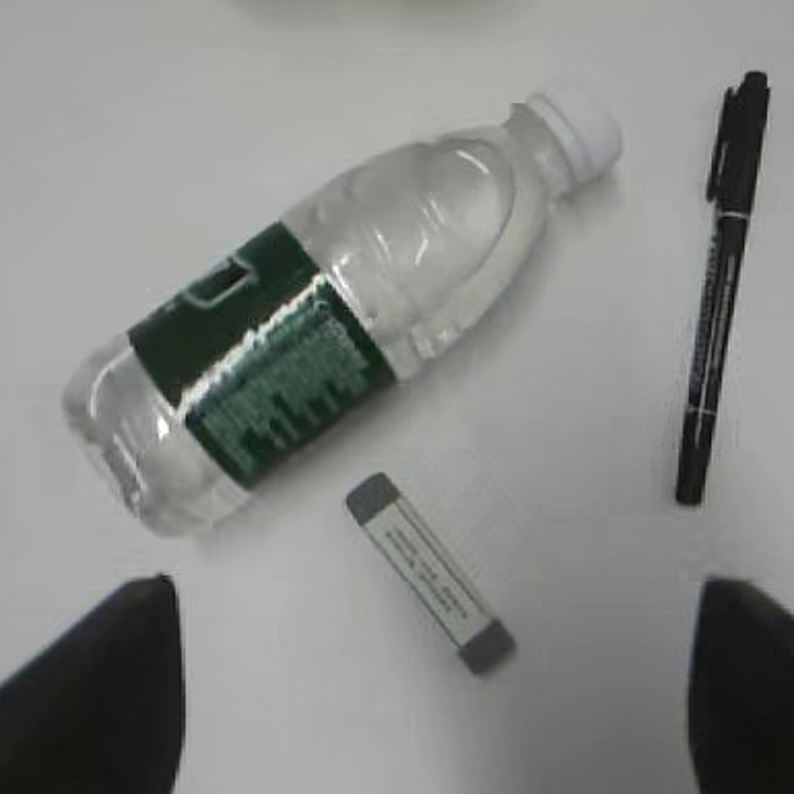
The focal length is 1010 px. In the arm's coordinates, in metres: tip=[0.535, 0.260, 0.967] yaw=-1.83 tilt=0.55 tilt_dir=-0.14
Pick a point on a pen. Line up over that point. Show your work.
Pen: pixel (733, 174)
Where the gripper would land: (466, 594)
Error right in the image ≈ 0.083 m
Error up in the image ≈ 0.129 m
Image right, in the arm's axes = (cos(yaw), sin(yaw)) = (cos(-1.83), sin(-1.83)) = (-0.256, -0.967)
Image up, in the arm's axes = (-sin(yaw), cos(yaw)) = (0.967, -0.256)
Move = error right * image right + error up * image up = 0.083 * (-0.256, -0.967) + 0.129 * (0.967, -0.256) = (0.103, -0.113) m
New position = tip + move = (0.535, 0.260) + (0.103, -0.113) = (0.638, 0.147) m
Length of the move = sqrt(0.103^2 + (-0.113)^2) = 0.153 m
Lined up to begin with (within 0.02 m)? 0.153 >= 0.02, so no
